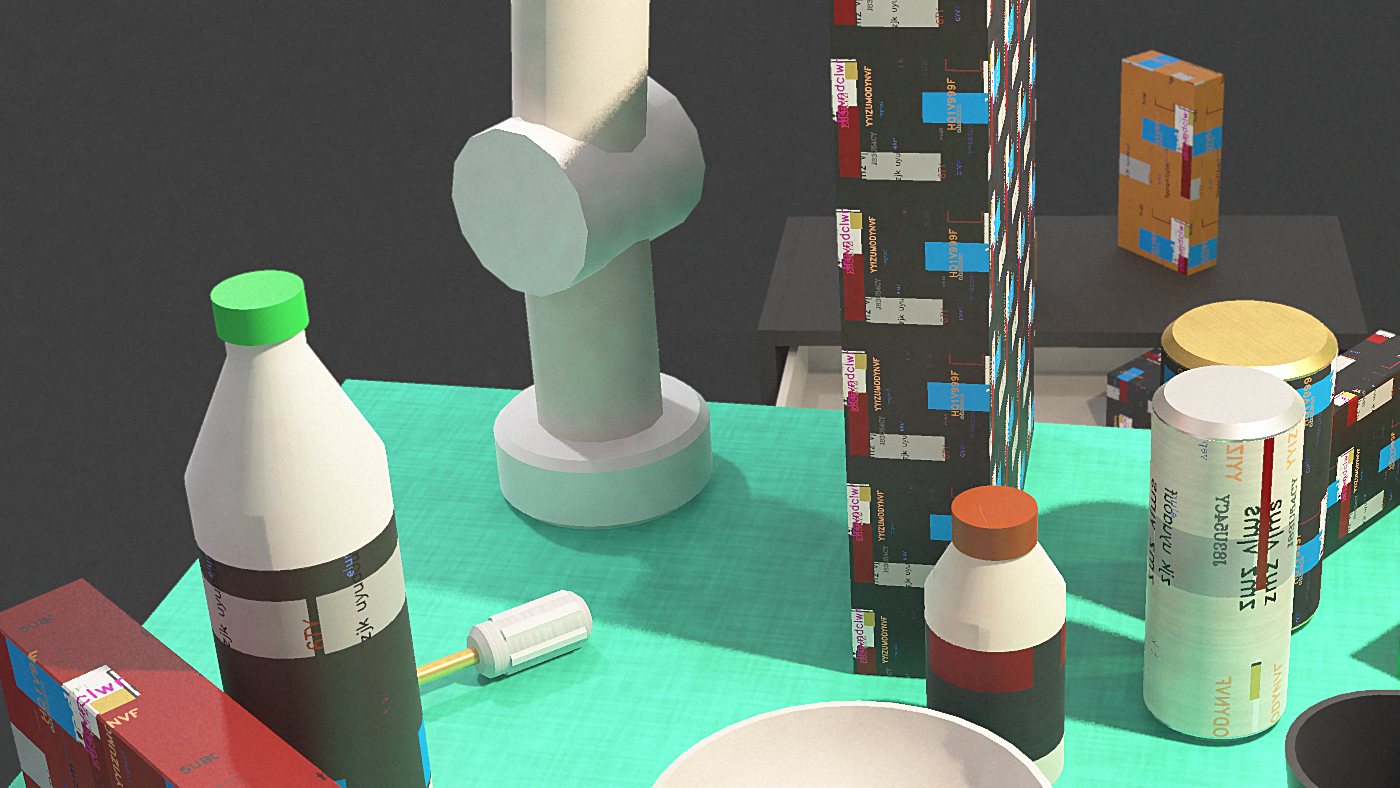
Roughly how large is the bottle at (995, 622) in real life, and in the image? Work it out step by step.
Physical span ≈ 8.8 cm
Edge pixels: (995, 485), (995, 733)
Span in pixels = 733 − 485 = 248 px
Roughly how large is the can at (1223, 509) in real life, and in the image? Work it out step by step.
Physical span ≈ 14.0 cm
Edge pixels: (1213, 740), (1230, 365)
Span in pixels = √((1230 − 1213)² + (740 − 365)²) = 375 px
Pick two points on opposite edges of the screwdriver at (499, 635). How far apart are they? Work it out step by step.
Physical span ≈ 2.3 cm
Edge pixels: (492, 616), (513, 672)
Span in pixels = √((513 − 492)² + (672 − 616)²) = 60 px
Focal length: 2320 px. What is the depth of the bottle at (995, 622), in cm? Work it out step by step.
Distance = focal length × physical span ÷ span in pixels = 2320 × 8.8 ÷ 248 = 82.3 cm
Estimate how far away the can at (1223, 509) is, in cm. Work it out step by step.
Distance = focal length × physical span ÷ span in pixels = 2320 × 14.0 ÷ 375 = 86.6 cm
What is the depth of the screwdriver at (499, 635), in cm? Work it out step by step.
Distance = focal length × physical span ÷ span in pixels = 2320 × 2.3 ÷ 60 = 88.9 cm
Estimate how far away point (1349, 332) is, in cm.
207.5
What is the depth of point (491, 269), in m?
0.998
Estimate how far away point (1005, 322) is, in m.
0.903
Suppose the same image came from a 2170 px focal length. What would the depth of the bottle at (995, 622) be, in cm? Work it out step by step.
Distance = focal length × physical span ÷ span in pixels = 2170 × 8.8 ÷ 248 = 77.0 cm
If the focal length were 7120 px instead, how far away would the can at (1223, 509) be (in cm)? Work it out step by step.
Distance = focal length × physical span ÷ span in pixels = 7120 × 14.0 ÷ 375 = 265.8 cm
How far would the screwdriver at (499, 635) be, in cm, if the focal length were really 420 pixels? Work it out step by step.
Distance = focal length × physical span ÷ span in pixels = 420 × 2.3 ÷ 60 = 16.1 cm
